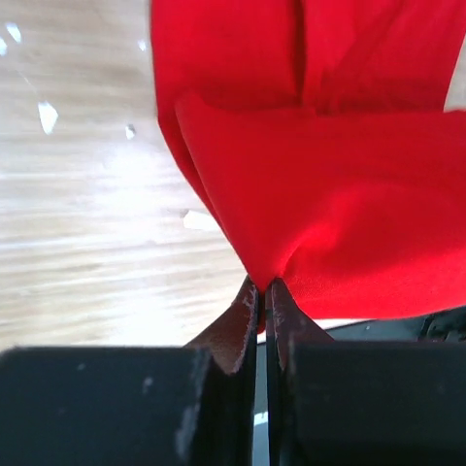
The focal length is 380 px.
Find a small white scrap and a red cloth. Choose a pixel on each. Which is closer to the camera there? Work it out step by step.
Small white scrap: pixel (49, 116), depth ≈ 22.5 cm
Red cloth: pixel (310, 146), depth ≈ 25.1 cm
Comparison: 22.5 < 25.1
Answer: small white scrap
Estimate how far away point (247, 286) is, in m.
0.130
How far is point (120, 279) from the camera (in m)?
0.295
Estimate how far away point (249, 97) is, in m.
0.264
